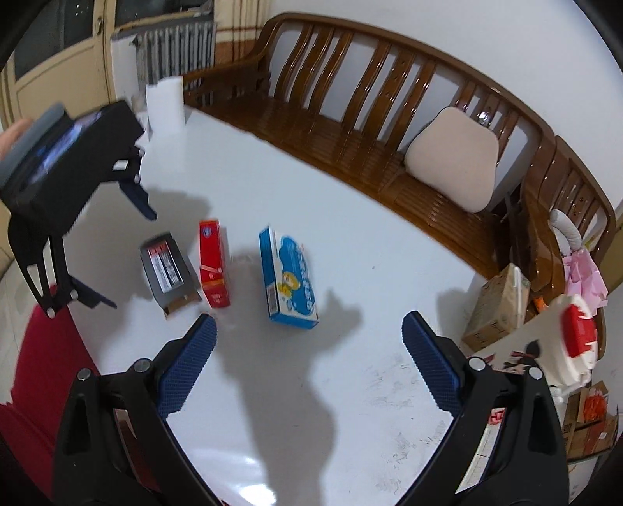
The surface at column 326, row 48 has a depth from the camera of 38.1 in.
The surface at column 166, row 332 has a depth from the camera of 8.9 in.
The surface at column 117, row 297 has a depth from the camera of 9.1 in.
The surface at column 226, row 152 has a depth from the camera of 17.0 in.
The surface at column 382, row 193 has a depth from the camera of 32.5 in.
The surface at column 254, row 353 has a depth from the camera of 9.3 in.
